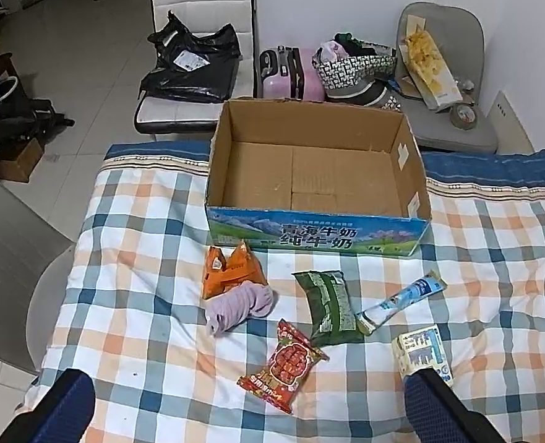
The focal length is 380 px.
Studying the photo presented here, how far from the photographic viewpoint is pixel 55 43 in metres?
2.438

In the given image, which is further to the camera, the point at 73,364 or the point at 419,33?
the point at 419,33

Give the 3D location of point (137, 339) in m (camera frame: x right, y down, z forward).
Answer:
(-0.187, 0.163, 0.486)

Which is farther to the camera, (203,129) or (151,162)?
(203,129)

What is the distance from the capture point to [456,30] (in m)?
1.208

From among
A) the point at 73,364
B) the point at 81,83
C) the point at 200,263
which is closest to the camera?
the point at 73,364

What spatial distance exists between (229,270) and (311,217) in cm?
13.5

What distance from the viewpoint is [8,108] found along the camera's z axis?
1.558 metres

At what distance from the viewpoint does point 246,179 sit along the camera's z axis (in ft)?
2.190

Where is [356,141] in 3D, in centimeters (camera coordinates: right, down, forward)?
(16.0, -15.3, 70.2)

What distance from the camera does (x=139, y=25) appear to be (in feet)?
8.193

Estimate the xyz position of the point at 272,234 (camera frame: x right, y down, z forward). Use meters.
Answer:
(0.000, 0.019, 0.549)

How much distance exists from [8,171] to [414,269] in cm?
185.5

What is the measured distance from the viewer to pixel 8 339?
0.699 metres

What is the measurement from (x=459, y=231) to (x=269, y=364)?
40.9cm

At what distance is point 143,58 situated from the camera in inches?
86.56

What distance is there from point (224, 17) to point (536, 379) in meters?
1.425

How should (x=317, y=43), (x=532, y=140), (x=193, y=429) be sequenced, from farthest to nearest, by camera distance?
(x=317, y=43), (x=532, y=140), (x=193, y=429)

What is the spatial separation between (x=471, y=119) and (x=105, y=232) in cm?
124.3

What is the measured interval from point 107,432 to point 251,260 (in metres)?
0.318

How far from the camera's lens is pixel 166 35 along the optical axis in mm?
1249

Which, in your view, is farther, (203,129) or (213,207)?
(203,129)

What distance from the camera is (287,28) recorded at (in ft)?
4.446
